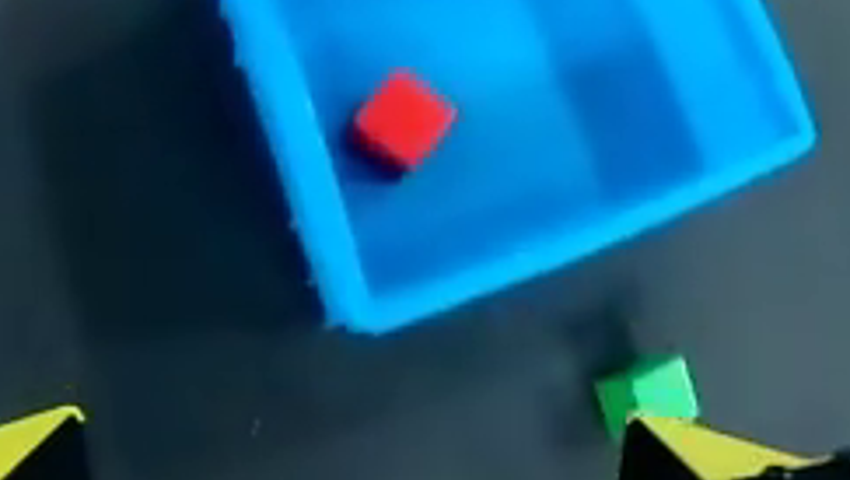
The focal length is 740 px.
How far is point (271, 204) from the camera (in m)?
0.294
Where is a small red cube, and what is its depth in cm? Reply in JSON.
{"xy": [400, 127], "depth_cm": 27.5}
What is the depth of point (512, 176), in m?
0.315
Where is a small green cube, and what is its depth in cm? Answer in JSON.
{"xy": [655, 383], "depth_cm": 27.5}
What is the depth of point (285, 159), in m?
0.241
